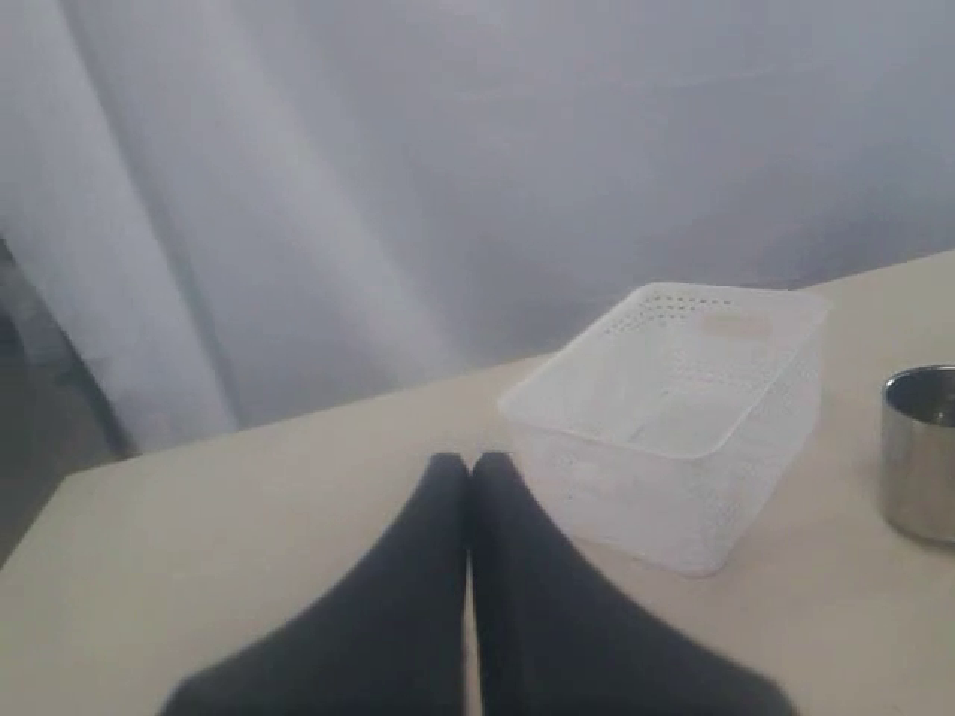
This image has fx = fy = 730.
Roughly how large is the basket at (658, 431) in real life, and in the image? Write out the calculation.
True size ≈ 20.7 cm
Opposite edges: (504, 413), (806, 438)
Size in the image = sqrt((806 - 504)^2 + (438 - 413)^2) = 303 px
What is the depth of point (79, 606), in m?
0.519
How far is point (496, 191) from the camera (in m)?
0.920
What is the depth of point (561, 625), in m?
0.068
